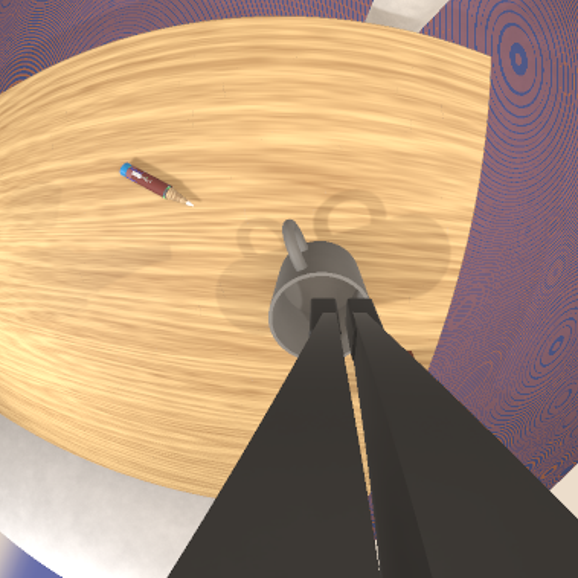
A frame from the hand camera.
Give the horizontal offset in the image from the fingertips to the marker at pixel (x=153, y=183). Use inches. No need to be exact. 7 in to the left
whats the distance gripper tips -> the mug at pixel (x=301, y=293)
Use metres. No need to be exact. 0.20 m
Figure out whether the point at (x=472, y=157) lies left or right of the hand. Right
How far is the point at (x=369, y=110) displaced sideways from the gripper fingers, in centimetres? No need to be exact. 4 cm to the right
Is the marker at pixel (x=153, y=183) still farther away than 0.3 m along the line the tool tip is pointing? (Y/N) N
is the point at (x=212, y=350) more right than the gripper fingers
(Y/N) N
